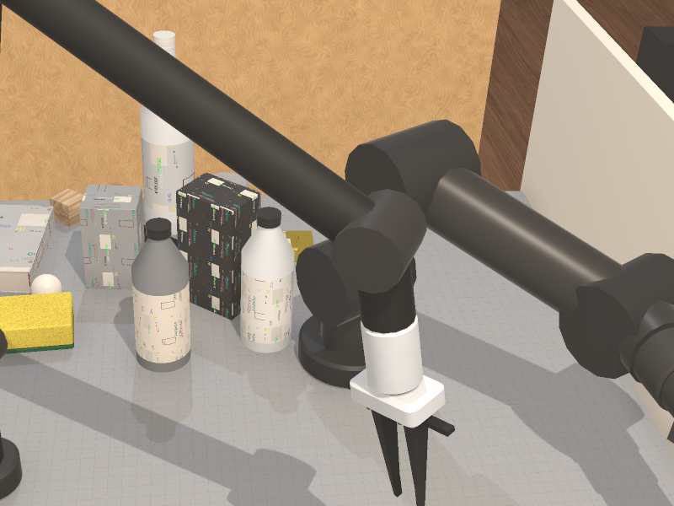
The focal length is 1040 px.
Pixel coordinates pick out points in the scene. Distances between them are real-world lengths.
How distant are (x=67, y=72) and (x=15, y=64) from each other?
0.09m

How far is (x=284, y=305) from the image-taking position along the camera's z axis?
1.31 m

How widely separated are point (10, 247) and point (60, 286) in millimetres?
112

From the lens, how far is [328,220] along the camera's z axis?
769 millimetres

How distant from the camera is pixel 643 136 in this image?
1.28 meters

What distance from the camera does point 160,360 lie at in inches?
50.59

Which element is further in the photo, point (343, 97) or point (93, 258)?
point (343, 97)

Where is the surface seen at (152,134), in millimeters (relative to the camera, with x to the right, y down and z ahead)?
(-261, -168, 1474)

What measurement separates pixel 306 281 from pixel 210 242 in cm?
15.9

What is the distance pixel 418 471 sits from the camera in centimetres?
87.9

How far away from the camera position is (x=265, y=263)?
1.27m

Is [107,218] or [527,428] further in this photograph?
[107,218]

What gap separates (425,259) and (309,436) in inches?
16.63

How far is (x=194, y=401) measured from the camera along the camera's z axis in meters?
1.25

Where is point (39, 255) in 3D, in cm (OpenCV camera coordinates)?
(-41.7, 0.3, 145.8)

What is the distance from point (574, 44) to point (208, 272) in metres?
0.62

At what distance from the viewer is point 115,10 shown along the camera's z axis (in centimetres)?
180.5

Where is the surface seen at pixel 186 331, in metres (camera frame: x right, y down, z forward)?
(-0.186, 0.096, 1.287)

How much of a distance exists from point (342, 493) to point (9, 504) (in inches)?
13.96

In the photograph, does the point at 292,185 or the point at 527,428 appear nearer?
the point at 292,185

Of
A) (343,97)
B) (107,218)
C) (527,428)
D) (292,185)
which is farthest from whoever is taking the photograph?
(343,97)

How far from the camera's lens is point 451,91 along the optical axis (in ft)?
6.50

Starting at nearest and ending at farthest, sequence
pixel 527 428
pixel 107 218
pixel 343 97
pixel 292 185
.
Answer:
pixel 292 185 → pixel 527 428 → pixel 107 218 → pixel 343 97
